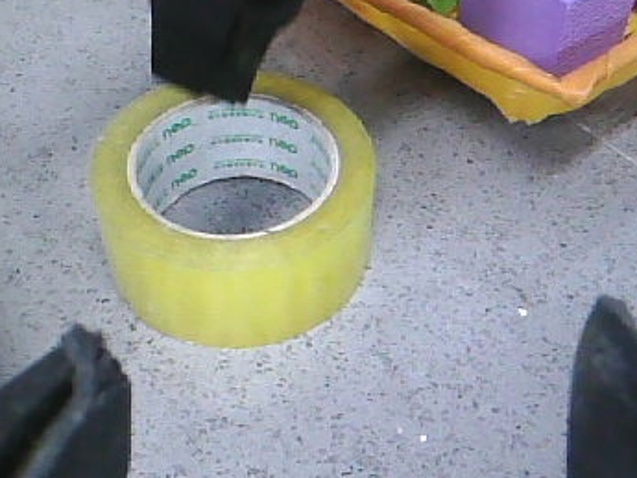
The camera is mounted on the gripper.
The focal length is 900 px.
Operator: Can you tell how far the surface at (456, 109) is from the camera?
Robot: The depth is 44.7 centimeters.
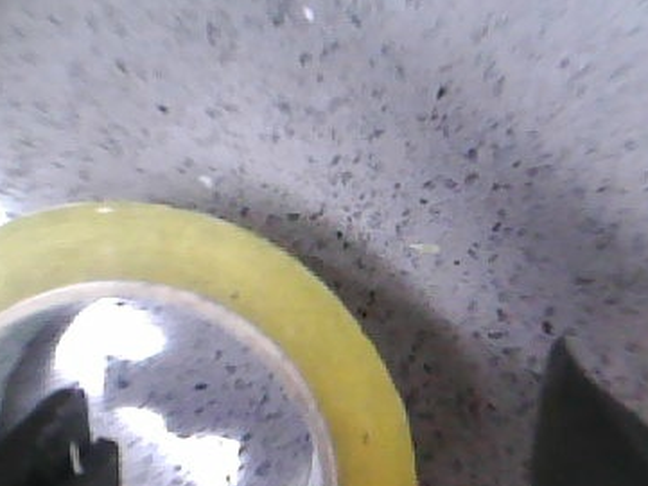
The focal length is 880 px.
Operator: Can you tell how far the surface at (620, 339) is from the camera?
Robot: The depth is 21.4 centimeters.
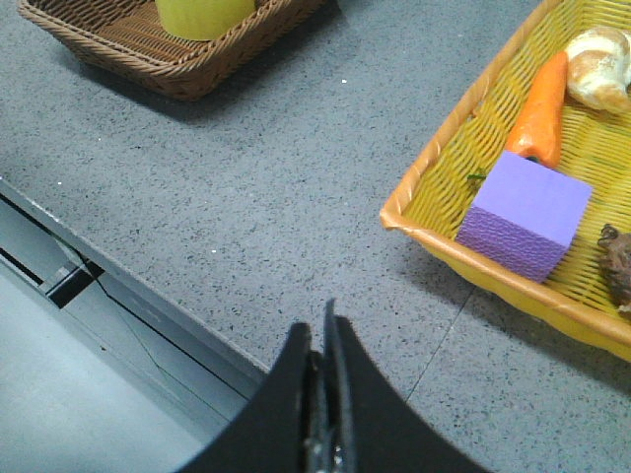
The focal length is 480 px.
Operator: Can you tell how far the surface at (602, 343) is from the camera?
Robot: The depth is 27.4 centimeters.
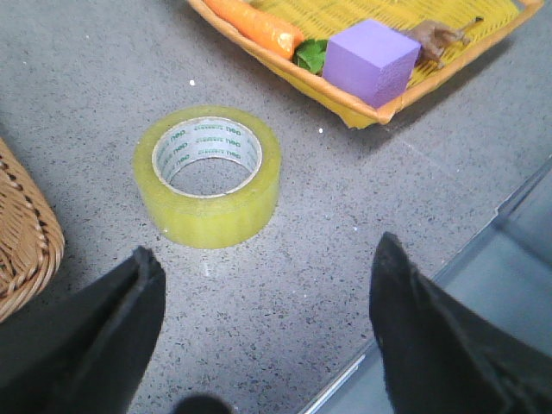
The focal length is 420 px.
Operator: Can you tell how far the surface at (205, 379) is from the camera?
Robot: The depth is 27.1 centimeters.
